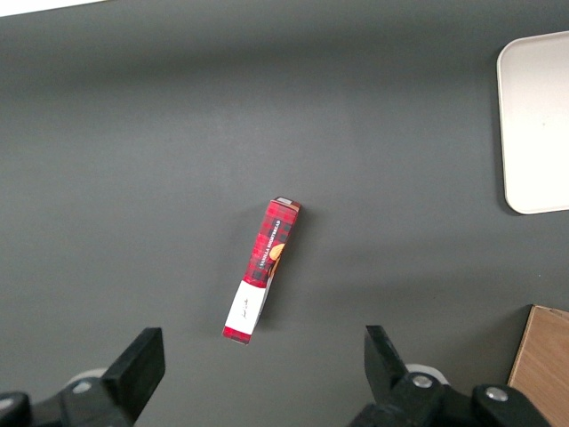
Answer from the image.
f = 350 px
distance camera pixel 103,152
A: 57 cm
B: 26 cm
A
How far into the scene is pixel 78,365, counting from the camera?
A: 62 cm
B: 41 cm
A
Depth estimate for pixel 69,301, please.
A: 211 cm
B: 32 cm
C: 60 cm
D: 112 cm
C
